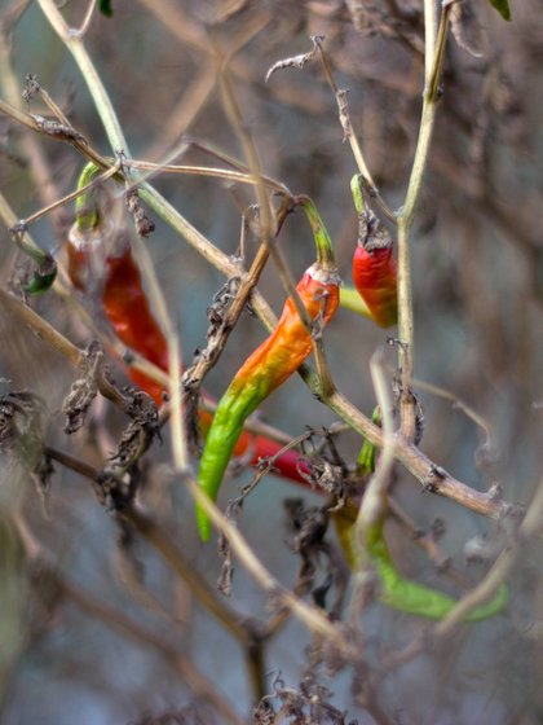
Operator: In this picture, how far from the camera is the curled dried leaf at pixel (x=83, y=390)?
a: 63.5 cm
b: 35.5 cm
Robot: b
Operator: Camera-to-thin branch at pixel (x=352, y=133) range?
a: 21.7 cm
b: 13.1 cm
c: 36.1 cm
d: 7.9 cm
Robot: c
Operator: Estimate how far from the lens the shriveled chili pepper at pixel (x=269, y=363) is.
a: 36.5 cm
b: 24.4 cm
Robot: a
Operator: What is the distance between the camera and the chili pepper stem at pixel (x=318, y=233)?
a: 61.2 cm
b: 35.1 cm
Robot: b
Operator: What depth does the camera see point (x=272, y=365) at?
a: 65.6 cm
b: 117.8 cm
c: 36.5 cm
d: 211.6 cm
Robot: c
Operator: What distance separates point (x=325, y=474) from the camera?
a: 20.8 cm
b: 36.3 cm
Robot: b
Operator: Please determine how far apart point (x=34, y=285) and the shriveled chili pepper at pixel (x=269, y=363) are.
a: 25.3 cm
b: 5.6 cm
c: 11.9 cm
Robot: b
